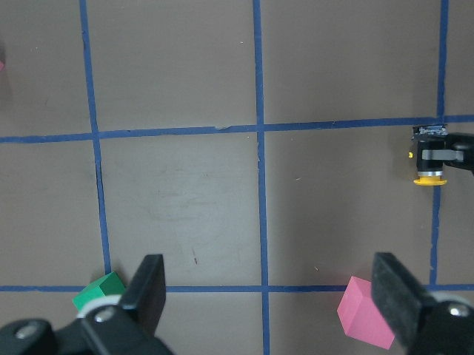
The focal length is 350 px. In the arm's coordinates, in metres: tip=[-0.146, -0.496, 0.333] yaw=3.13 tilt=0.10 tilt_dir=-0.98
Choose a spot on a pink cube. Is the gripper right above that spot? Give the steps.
Pink cube: pixel (364, 325)
Going straight down, the gripper lands at: (270, 175)
Error right in the image ≈ 0.120 m
Error up in the image ≈ -0.189 m
Image right, in the arm's axes = (cos(yaw), sin(yaw)) = (cos(3.13), sin(3.13)) = (-1.000, 0.012)
Image up, in the arm's axes = (-sin(yaw), cos(yaw)) = (-0.012, -1.000)
Move = error right × image right + error up × image up = 0.120 × (-1.000, 0.012) + (-0.189) × (-0.012, -1.000) = (-0.118, 0.190) m
New position = tip + move = (-0.146, -0.496) + (-0.118, 0.190) = (-0.264, -0.306) m
Length of the move = √((-0.118)² + 0.190²) = 0.224 m
Lined up (within 0.02 m)? 0.224 ≥ 0.02, so no
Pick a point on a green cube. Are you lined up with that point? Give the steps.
Green cube: pixel (109, 284)
Going straight down, the gripper lands at: (270, 175)
Error right in the image ≈ -0.237 m
Error up in the image ≈ -0.158 m
Image right, in the arm's axes = (cos(yaw), sin(yaw)) = (cos(3.13), sin(3.13)) = (-1.000, 0.012)
Image up, in the arm's axes = (-sin(yaw), cos(yaw)) = (-0.012, -1.000)
Move = error right × image right + error up × image up = -0.237 × (-1.000, 0.012) + (-0.158) × (-0.012, -1.000) = (0.239, 0.155) m
New position = tip + move = (-0.146, -0.496) + (0.239, 0.155) = (0.093, -0.341) m
Length of the move = √(0.239² + 0.155²) = 0.285 m
Lined up (within 0.02 m)? 0.285 ≥ 0.02, so no
